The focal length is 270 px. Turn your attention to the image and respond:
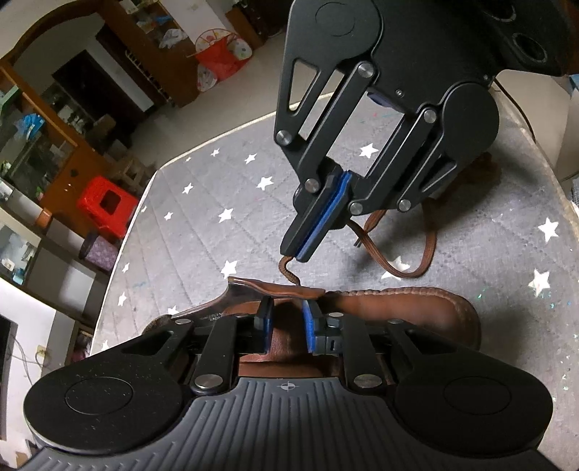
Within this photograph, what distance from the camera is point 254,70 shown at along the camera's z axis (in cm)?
270.6

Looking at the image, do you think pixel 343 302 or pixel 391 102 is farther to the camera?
pixel 343 302

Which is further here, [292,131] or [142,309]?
[142,309]

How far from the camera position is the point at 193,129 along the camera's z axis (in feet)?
8.205

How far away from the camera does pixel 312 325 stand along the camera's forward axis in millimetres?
108

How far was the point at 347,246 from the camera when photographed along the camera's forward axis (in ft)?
0.792

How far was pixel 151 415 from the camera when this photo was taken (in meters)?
0.042

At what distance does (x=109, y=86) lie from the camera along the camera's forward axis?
3.407 meters

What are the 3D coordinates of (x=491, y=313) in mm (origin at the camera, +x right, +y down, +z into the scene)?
(148, 55, 150)

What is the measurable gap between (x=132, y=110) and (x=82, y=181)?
120.12 inches

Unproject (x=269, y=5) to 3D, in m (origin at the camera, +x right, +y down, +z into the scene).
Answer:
(-0.287, -3.550, 2.990)

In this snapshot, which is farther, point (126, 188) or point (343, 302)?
point (126, 188)

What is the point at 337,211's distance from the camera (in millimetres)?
137

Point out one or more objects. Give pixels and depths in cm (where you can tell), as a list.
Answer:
- brown lace (287, 270)
- red stool (105, 202): 175.2 cm
- brown leather shoe (415, 308): 14.4 cm
- tongue (285, 341)

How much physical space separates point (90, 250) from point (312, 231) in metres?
1.985

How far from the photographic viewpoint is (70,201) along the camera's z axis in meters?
1.644

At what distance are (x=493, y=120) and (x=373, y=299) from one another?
0.420 ft

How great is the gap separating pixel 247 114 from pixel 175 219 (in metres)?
1.924
